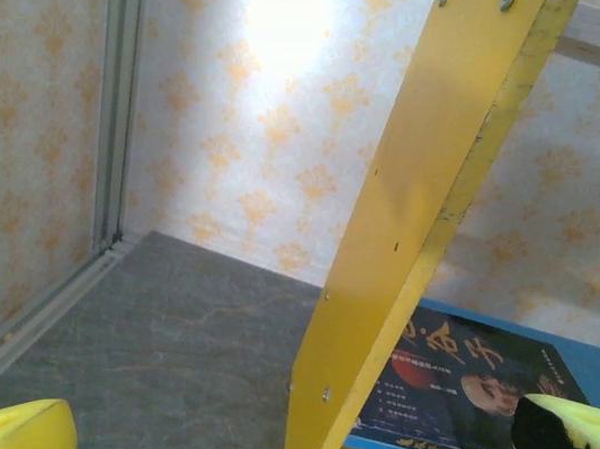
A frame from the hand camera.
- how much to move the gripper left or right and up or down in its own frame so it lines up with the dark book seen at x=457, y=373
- It's 13.2 centimetres right and 16.8 centimetres down in the gripper's frame.
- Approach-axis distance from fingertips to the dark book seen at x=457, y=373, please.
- Approx. 21.1 centimetres.
